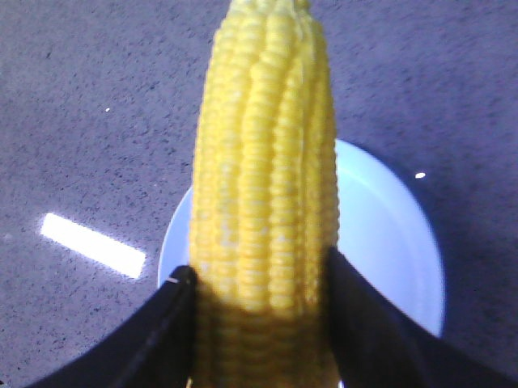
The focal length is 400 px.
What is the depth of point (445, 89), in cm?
25.2
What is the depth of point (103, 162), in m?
0.374
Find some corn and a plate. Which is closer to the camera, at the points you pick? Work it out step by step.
Corn: at (264, 195), depth ~ 10.9 cm
Plate: at (388, 242), depth ~ 23.3 cm
Compare the depths: 10.9 < 23.3
Answer: corn
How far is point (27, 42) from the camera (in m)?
0.494
